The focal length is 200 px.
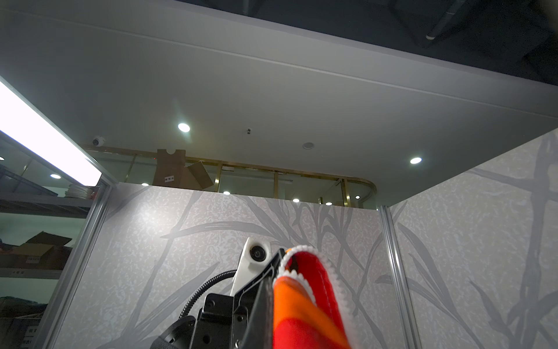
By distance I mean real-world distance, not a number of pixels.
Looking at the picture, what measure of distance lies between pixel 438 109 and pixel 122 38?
267.9 centimetres

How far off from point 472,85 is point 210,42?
2.123m

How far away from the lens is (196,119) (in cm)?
203.6

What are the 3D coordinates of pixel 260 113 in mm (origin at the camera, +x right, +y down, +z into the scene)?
(-112, -576, 1942)

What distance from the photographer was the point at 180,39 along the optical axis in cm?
140.1

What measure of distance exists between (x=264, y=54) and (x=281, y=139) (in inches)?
36.04

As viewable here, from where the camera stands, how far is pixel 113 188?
2.206 feet

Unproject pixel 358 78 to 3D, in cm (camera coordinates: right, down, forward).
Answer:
(70.5, -74.6, 159.8)

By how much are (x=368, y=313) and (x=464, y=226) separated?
0.381 metres

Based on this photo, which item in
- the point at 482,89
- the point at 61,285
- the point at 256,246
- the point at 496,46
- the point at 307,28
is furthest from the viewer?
the point at 496,46

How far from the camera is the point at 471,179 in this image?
20.63 inches

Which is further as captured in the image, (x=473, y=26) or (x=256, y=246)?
(x=473, y=26)

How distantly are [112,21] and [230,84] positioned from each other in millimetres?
840

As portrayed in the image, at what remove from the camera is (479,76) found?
5.118 feet

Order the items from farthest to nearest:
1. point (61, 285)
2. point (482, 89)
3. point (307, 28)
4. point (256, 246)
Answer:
1. point (482, 89)
2. point (307, 28)
3. point (61, 285)
4. point (256, 246)

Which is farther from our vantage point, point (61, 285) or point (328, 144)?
point (328, 144)

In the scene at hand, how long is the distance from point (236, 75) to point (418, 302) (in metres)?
1.695

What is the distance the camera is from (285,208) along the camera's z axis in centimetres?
75.1

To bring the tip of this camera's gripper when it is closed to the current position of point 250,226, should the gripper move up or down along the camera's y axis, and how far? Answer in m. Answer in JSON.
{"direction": "down", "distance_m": 0.118}

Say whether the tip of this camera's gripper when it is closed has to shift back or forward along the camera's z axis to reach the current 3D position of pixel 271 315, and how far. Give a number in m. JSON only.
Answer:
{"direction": "back", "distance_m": 0.028}

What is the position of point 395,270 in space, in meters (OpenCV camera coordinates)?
(0.449, 0.318, 0.709)

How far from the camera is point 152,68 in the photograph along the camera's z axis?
1.588m

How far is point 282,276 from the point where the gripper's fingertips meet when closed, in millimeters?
12

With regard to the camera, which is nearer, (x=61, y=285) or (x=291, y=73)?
(x=61, y=285)

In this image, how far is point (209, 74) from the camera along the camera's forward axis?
161.1cm

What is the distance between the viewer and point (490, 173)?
0.485m

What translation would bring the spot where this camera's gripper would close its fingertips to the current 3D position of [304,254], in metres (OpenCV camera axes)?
(0.021, -0.005, 0.027)
